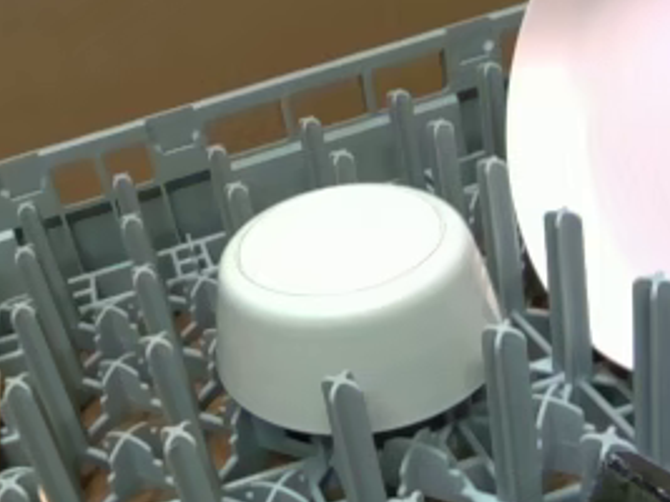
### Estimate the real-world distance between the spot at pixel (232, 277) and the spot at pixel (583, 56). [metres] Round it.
0.18 metres

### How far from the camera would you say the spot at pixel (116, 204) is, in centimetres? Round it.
43 centimetres

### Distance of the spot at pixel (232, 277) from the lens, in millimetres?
312 millimetres

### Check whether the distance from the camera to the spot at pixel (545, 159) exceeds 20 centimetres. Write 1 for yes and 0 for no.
1

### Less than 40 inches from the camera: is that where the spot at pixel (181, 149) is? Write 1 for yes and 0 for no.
1

